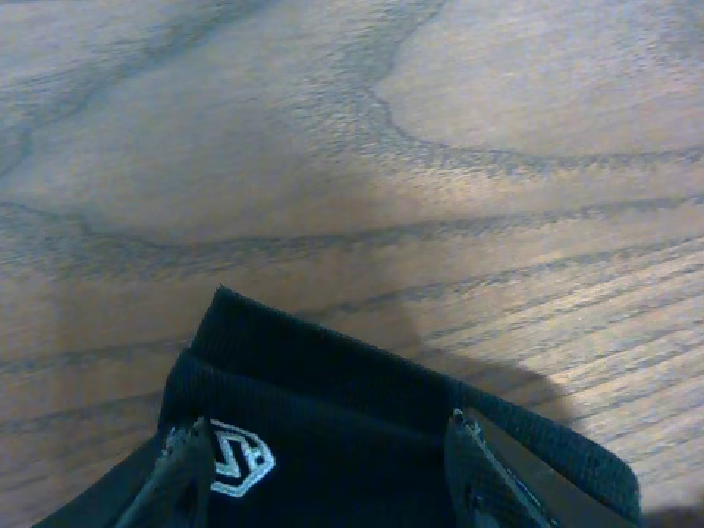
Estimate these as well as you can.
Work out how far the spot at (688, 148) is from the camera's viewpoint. 13.2 cm
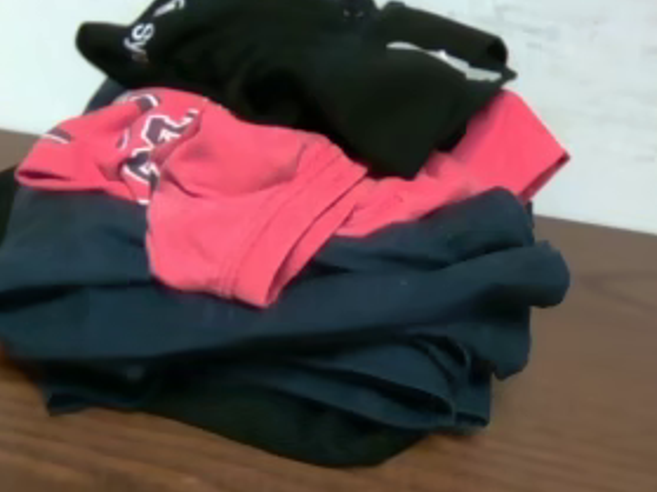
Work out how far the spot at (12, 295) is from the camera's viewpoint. 31.6 cm
